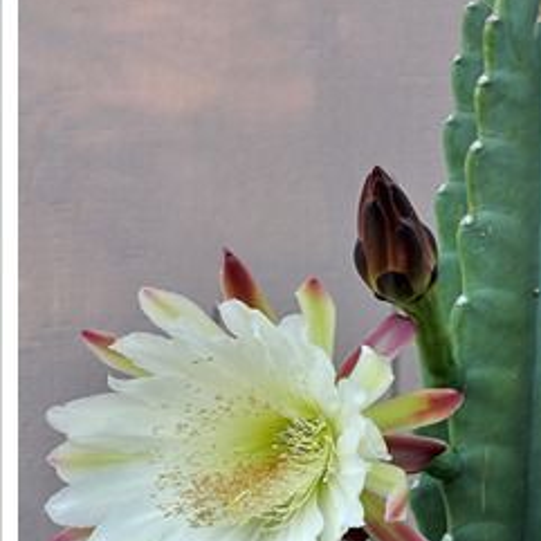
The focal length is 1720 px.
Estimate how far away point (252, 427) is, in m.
0.68
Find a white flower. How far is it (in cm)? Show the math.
Position in the image: (236, 459)
Edge pixels: (52, 517), (452, 391)
Apparent size = sqrt((452 - 52)^2 + (517 - 391)^2) = 419 px
True size: about 16.0 cm
Depth = focal length * true size / apparent size = 1720 * 16.0 / 419 = 65.7 cm
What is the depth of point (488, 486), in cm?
72.7
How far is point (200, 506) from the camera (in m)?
0.66
